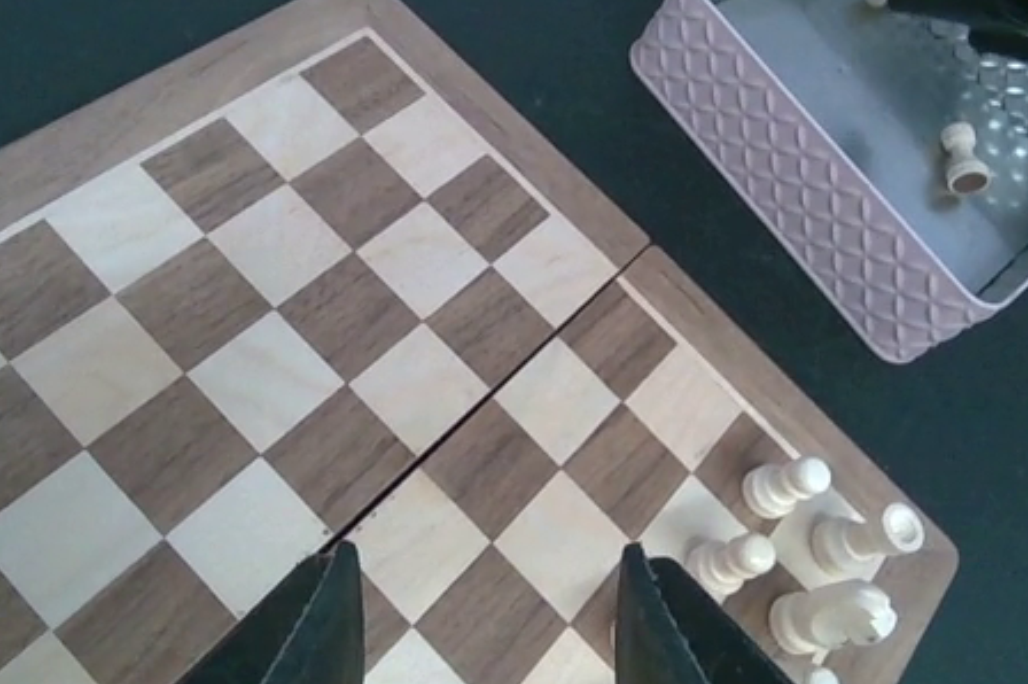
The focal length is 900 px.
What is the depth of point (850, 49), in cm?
42.2
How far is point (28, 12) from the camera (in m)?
0.299
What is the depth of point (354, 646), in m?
0.092
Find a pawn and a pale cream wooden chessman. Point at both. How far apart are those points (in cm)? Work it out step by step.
Pawn: at (772, 487), depth ≈ 26.4 cm
Pale cream wooden chessman: at (843, 545), depth ≈ 26.4 cm
Difference across the image ≈ 2.7 cm
Depth difference = 26.4 - 26.4 = 0.0 cm
Total distance = √(difference across the image² + depth difference²) = √(2.7² + 0.0²) = 2.7 cm
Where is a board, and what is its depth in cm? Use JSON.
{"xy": [79, 391], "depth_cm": 22.7}
